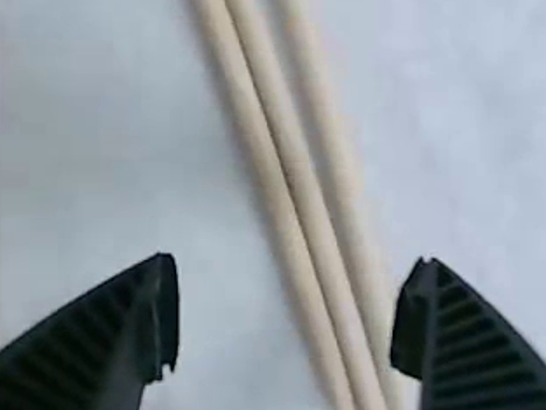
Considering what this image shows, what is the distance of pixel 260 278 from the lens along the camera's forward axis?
0.585 feet

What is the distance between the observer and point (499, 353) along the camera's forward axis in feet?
0.351

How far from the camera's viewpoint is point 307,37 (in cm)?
16.1

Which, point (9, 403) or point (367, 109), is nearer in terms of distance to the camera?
point (9, 403)

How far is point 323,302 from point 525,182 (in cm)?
5.0

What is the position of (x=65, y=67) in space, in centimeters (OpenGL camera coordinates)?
(-4.4, 2.9, -16.2)

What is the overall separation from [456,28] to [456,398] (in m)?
0.087

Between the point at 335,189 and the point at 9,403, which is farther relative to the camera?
the point at 335,189

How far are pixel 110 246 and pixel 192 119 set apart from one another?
3.5cm

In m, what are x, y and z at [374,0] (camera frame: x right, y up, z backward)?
(0.020, 0.041, -0.160)

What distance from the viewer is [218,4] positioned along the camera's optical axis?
0.520ft

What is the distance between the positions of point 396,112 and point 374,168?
0.042ft

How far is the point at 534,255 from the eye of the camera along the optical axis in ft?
0.584

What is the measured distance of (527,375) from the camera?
103mm

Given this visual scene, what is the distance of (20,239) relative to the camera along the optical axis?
0.174 m

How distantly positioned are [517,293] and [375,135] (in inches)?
1.87

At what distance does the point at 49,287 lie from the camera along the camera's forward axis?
0.177m

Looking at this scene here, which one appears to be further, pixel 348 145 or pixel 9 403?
pixel 348 145

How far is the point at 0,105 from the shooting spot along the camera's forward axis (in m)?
0.164

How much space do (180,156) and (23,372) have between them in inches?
2.99

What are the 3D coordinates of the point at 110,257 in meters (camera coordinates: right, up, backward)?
(-0.036, -0.012, -0.176)
